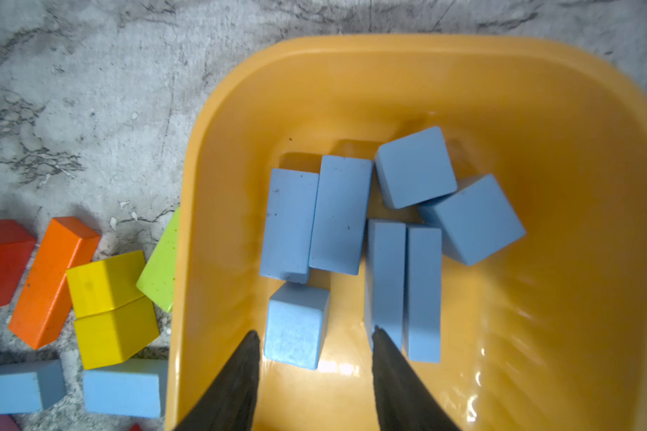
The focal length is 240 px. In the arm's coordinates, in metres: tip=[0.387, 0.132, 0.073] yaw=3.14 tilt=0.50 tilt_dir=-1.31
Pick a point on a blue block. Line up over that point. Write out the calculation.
Blue block: pixel (345, 174)
Spot straight below the gripper: (325, 316)
Offset right in the picture ~ 0.009 m
Offset up in the picture ~ 0.070 m
Picture right, in the arm's axes = (cos(yaw), sin(yaw)) = (cos(3.14), sin(3.14)) = (-1.000, 0.002)
Picture up, in the arm's axes = (-sin(yaw), cos(yaw)) = (-0.002, -1.000)
Move = offset right * picture right + offset up * picture up = 0.009 * (-1.000, 0.002) + 0.070 * (-0.002, -1.000) = (-0.009, -0.070) m
Target = tip + move = (0.387, 0.132) + (-0.009, -0.070) = (0.378, 0.062) m
Length of the move = sqrt((-0.009)**2 + (-0.070)**2) = 0.071 m
Already lined up (within 0.02 m)? 0.071 >= 0.02, so no
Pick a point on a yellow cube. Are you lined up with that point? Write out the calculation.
Yellow cube: pixel (113, 334)
Spot straight below the gripper: (325, 316)
Offset right in the picture ~ -0.131 m
Offset up in the picture ~ -0.021 m
Picture right, in the arm's axes = (cos(yaw), sin(yaw)) = (cos(3.14), sin(3.14)) = (-1.000, 0.002)
Picture up, in the arm's axes = (-sin(yaw), cos(yaw)) = (-0.002, -1.000)
Move = offset right * picture right + offset up * picture up = -0.131 * (-1.000, 0.002) + (-0.021) * (-0.002, -1.000) = (0.131, 0.021) m
Target = tip + move = (0.387, 0.132) + (0.131, 0.021) = (0.518, 0.153) m
Length of the move = sqrt(0.131**2 + 0.021**2) = 0.133 m
Lined up (within 0.02 m)? 0.133 >= 0.02, so no
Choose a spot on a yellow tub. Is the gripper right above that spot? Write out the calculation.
Yellow tub: pixel (556, 313)
Spot straight below the gripper: (325, 316)
Offset right in the picture ~ 0.101 m
Offset up in the picture ~ 0.010 m
Picture right, in the arm's axes = (cos(yaw), sin(yaw)) = (cos(3.14), sin(3.14)) = (-1.000, 0.002)
Picture up, in the arm's axes = (-sin(yaw), cos(yaw)) = (-0.002, -1.000)
Move = offset right * picture right + offset up * picture up = 0.101 * (-1.000, 0.002) + 0.010 * (-0.002, -1.000) = (-0.101, -0.010) m
Target = tip + move = (0.387, 0.132) + (-0.101, -0.010) = (0.286, 0.122) m
Length of the move = sqrt((-0.101)**2 + (-0.010)**2) = 0.101 m
Lined up (within 0.02 m)? 0.101 >= 0.02, so no
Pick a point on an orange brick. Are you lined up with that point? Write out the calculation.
Orange brick: pixel (70, 241)
Spot straight below the gripper: (325, 316)
Offset right in the picture ~ -0.183 m
Offset up in the picture ~ 0.030 m
Picture right, in the arm's axes = (cos(yaw), sin(yaw)) = (cos(3.14), sin(3.14)) = (-1.000, 0.002)
Picture up, in the arm's axes = (-sin(yaw), cos(yaw)) = (-0.002, -1.000)
Move = offset right * picture right + offset up * picture up = -0.183 * (-1.000, 0.002) + 0.030 * (-0.002, -1.000) = (0.183, -0.030) m
Target = tip + move = (0.387, 0.132) + (0.183, -0.030) = (0.570, 0.102) m
Length of the move = sqrt(0.183**2 + (-0.030)**2) = 0.185 m
Lined up (within 0.02 m)? 0.185 >= 0.02, so no
